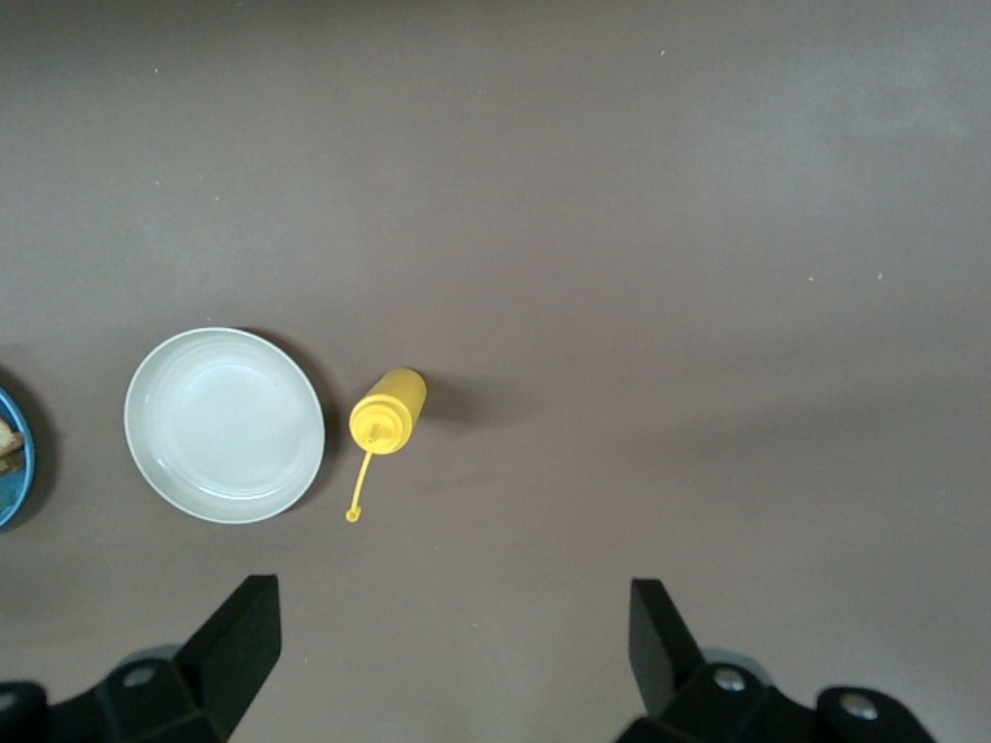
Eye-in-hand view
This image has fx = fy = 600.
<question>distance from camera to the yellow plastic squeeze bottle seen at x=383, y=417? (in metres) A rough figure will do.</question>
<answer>roughly 0.45 meters</answer>
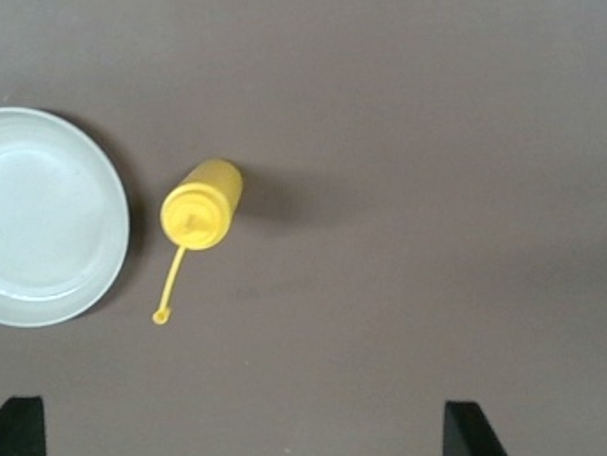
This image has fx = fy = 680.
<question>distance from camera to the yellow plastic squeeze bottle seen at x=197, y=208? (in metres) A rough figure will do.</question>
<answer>roughly 0.46 meters</answer>
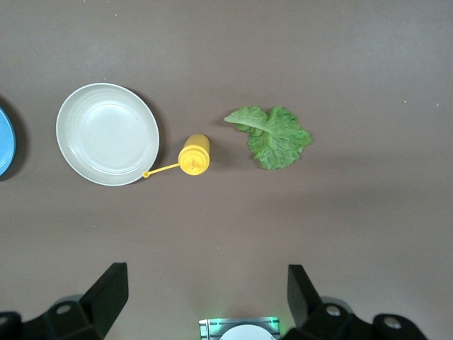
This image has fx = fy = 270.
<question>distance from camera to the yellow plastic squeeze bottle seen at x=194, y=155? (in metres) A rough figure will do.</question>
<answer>roughly 0.41 meters</answer>
